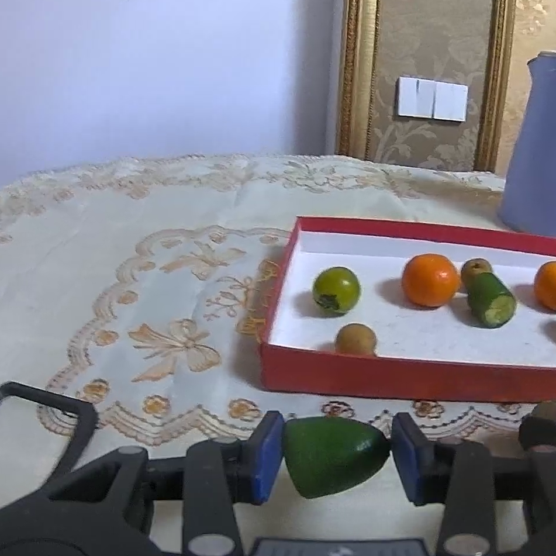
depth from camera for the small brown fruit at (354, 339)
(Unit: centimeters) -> approx. 26.2 cm
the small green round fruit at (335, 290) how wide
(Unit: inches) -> approx. 1.4 in
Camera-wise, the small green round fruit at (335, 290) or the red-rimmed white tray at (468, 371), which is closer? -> the red-rimmed white tray
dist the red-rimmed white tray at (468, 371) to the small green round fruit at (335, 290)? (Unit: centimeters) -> approx. 11.3 cm
